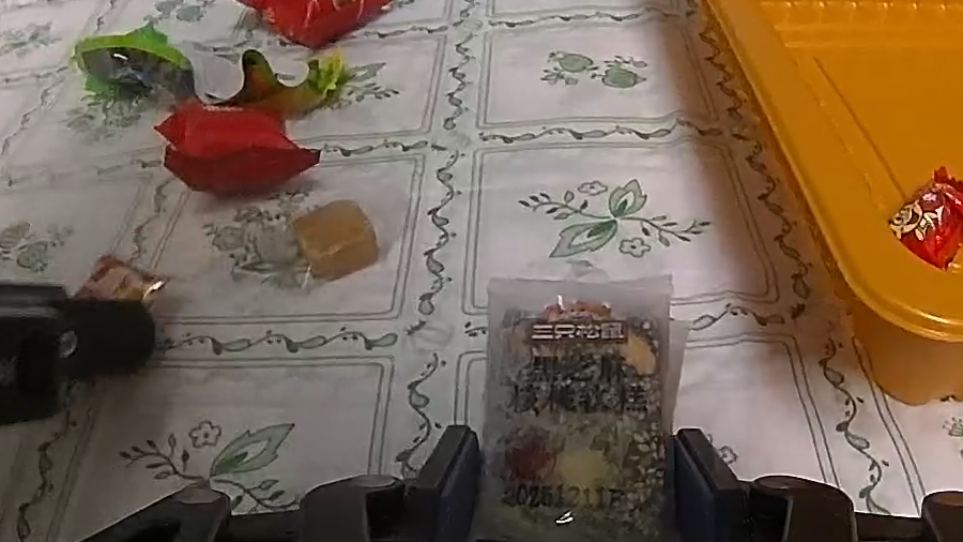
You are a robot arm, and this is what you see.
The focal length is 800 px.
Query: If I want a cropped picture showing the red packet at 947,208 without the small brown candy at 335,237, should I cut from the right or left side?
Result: left
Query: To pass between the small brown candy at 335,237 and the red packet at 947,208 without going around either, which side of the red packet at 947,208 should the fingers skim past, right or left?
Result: left
